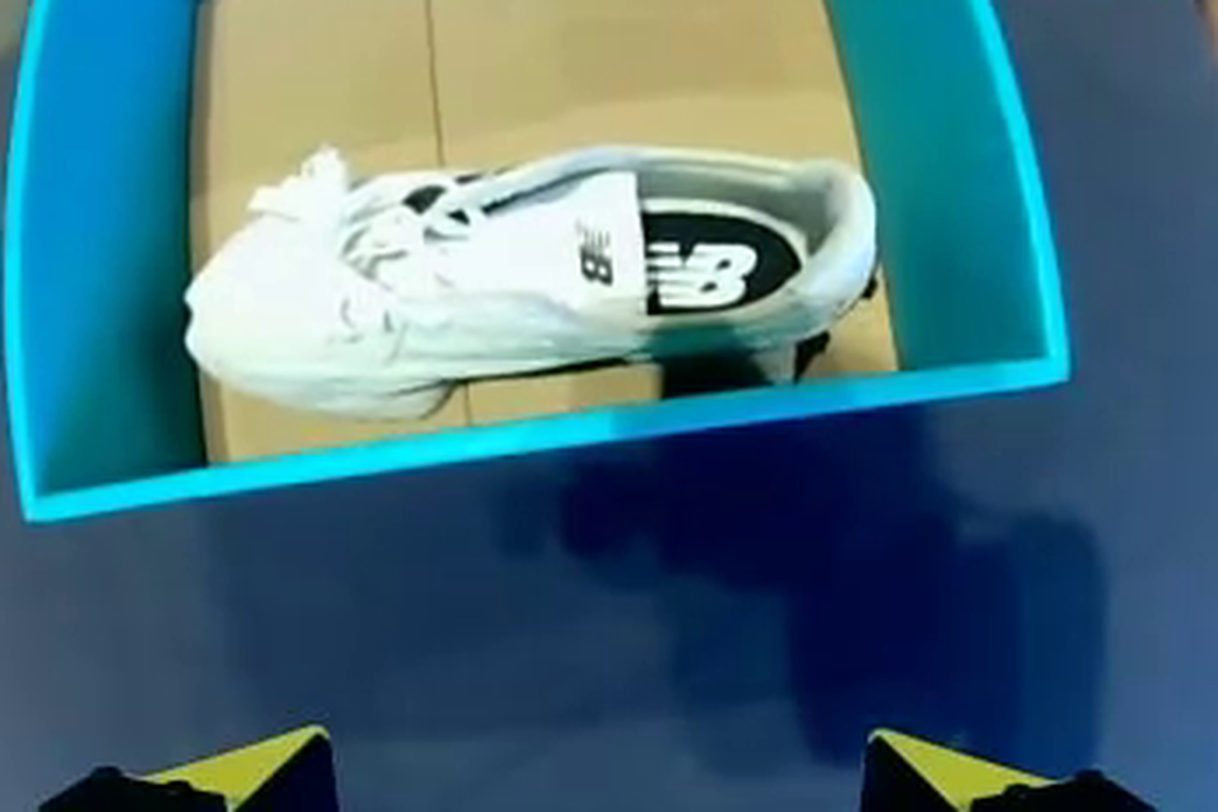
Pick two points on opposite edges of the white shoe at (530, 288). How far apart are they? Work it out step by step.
Real size ~ 7.6 cm
Opposite edges: (530, 162), (530, 376)
Apparent size = 376 - 162 = 214 px
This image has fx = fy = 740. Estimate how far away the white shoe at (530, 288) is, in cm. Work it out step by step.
Distance from the camera = focal length * real size / apparent size = 740 * 7.6 / 214 = 26.3 cm
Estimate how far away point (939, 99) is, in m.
0.243
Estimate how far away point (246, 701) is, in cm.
36.2
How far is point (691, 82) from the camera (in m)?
0.329
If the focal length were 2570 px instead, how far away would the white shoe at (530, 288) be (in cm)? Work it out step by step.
Distance from the camera = focal length * real size / apparent size = 2570 * 7.6 / 214 = 91.3 cm
